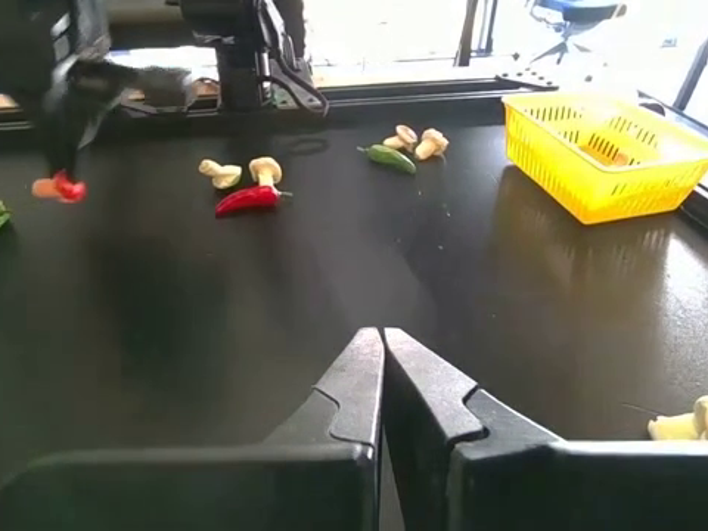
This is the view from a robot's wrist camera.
Is the point at (496,27) farther from the camera than the point at (695,81)?
(1) No
(2) Yes
=> 2
Is the point at (95,339) farther from the camera than the point at (412,252)?
(1) Yes
(2) No
=> 2
Is the point at (691,112) farther from the camera than the point at (683,251)?
(1) Yes
(2) No
=> 1
need distance the point at (412,252) to the point at (683,251)
(1) 20.6cm
(2) 14.6cm
=> 1
Say how far the point at (95,339) is from the point at (695,81).
(1) 76.7cm
(2) 128.9cm
(3) 364.3cm
(4) 216.7cm
=> 3
How far does the camera sit from the point at (435,202)?
(1) 41.9cm
(2) 23.9cm
=> 1
how far apart the point at (691,112) and the point at (435,202)
(1) 172.1cm
(2) 336.2cm
=> 2
